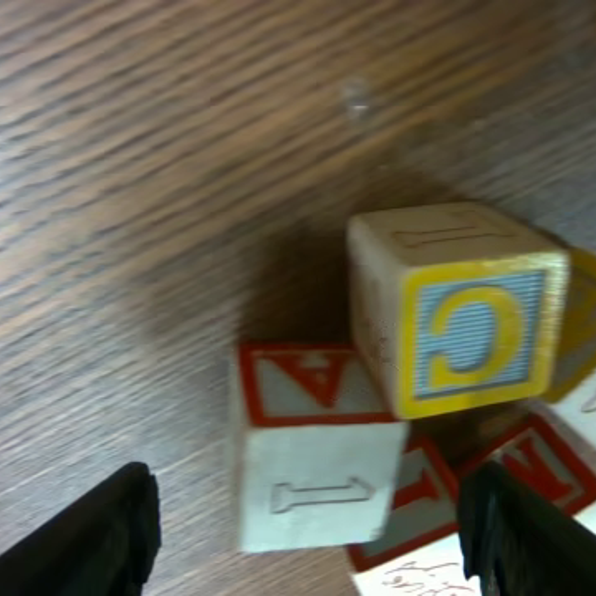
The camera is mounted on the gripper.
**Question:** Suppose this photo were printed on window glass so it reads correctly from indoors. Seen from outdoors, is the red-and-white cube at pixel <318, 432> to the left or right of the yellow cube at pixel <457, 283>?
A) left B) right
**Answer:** B) right

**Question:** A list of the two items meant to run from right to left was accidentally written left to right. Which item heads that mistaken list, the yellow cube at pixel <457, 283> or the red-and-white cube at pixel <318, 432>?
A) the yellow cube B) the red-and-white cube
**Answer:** B) the red-and-white cube

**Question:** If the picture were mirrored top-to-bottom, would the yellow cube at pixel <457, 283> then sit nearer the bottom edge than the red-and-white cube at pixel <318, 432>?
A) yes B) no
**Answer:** A) yes

